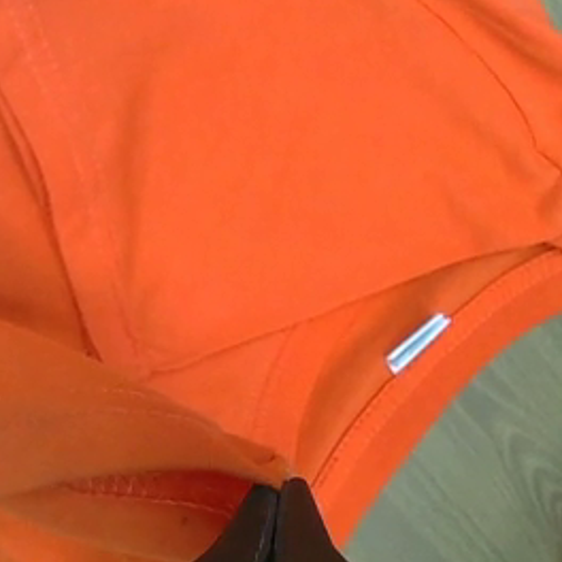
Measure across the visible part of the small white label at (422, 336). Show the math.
True size ≈ 2.9 cm
Edge pixels: (389, 367), (445, 317)
Size in pixels = √((445 − 389)² + (367 − 317)²) = 75 px
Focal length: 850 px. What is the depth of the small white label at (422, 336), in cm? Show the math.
Depth = focal length × true size / size in pixels = 850 × 2.9 / 75 = 32.9 cm
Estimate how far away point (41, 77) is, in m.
0.261
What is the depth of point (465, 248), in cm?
32.9
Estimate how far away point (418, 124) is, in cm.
31.2
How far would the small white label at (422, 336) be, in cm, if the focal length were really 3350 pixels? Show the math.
Depth = focal length × true size / size in pixels = 3350 × 2.9 / 75 = 129.5 cm
